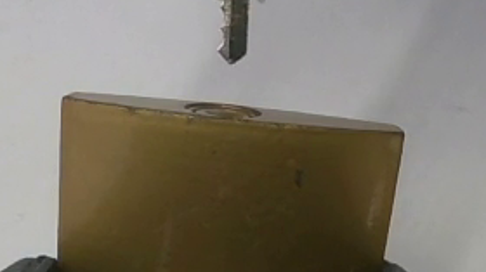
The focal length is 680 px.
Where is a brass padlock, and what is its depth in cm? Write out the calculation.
Position in the image: (223, 227)
Edge pixels: (60, 213), (385, 247)
Span in the image = √((385 − 60)² + (247 − 213)²) = 327 px
Real span ≈ 6.4 cm
Distance from the camera = focal length × real span / span in the image = 680 × 6.4 / 327 = 13.3 cm
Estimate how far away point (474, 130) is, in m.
0.252
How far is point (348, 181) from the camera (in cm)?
12.8
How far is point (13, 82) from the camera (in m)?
0.298
